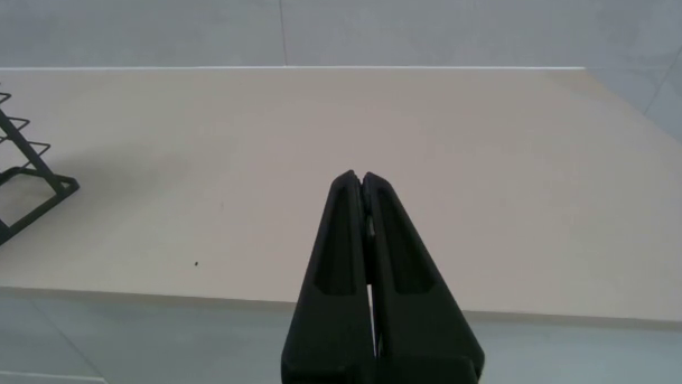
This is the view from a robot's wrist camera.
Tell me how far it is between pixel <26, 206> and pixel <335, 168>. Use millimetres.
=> 352 millimetres
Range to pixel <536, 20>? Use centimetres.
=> 71.2 centimetres
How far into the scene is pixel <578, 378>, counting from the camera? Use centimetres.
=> 40.0 centimetres
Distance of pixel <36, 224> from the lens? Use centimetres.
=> 39.1 centimetres
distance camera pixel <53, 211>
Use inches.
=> 15.9 inches
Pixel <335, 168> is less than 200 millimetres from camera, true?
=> No
